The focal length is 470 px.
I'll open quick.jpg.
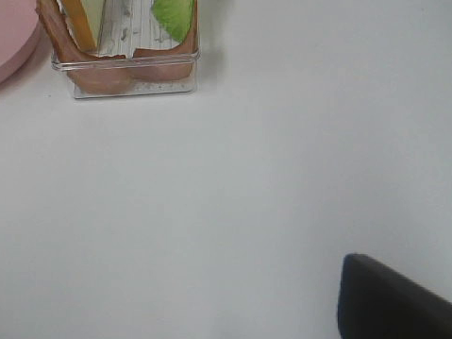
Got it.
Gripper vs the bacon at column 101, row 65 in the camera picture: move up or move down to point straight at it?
up
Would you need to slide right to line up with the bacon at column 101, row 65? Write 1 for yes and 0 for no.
0
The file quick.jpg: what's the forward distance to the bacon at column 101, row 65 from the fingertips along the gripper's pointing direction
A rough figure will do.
around 0.32 m
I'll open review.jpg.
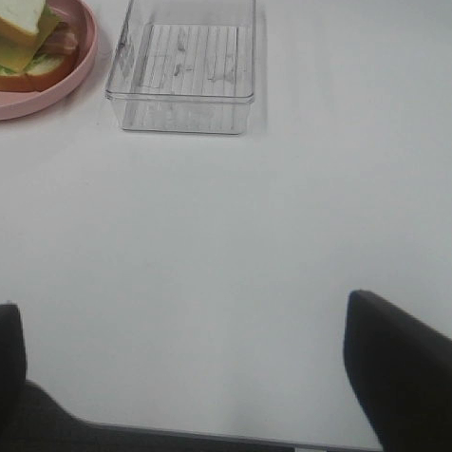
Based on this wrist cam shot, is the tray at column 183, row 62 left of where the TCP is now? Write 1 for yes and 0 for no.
0
